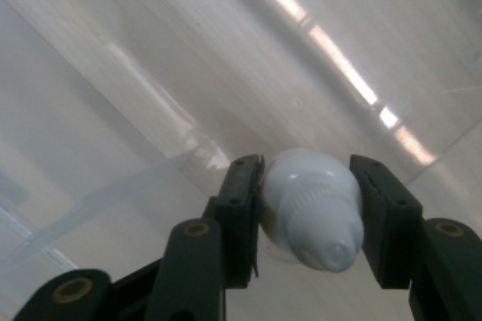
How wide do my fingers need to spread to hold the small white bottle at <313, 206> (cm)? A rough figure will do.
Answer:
3
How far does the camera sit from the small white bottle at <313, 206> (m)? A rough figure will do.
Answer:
0.07
